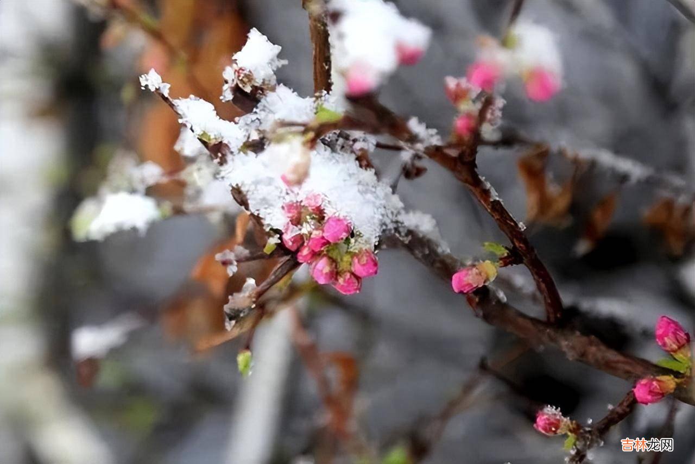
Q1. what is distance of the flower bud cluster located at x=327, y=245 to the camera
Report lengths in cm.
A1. Approximately 18.7 centimeters

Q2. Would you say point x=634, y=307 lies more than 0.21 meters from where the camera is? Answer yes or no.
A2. Yes

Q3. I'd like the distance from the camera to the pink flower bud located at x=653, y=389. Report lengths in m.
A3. Approximately 0.202 meters

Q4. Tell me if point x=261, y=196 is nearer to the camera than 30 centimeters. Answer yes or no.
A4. Yes

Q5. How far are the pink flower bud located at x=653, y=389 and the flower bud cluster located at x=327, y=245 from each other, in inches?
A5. Approximately 3.4 inches

